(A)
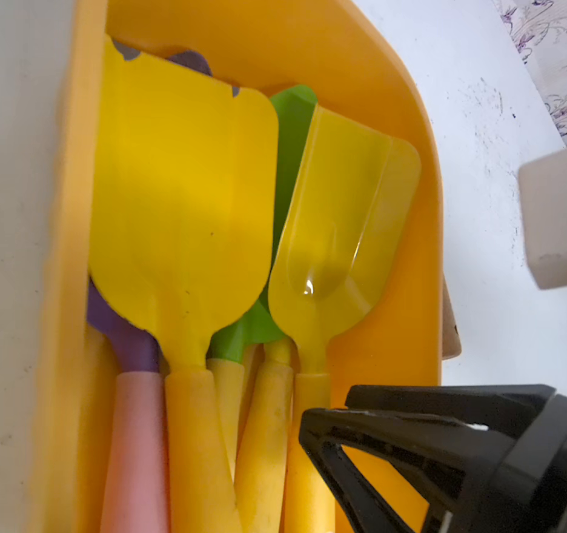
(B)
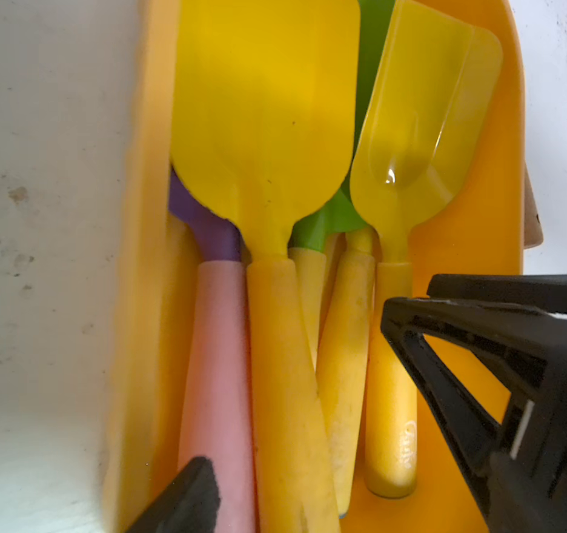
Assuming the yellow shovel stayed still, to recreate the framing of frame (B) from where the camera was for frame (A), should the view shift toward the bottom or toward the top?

toward the bottom

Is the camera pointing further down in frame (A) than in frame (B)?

no

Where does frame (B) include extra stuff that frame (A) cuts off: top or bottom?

bottom

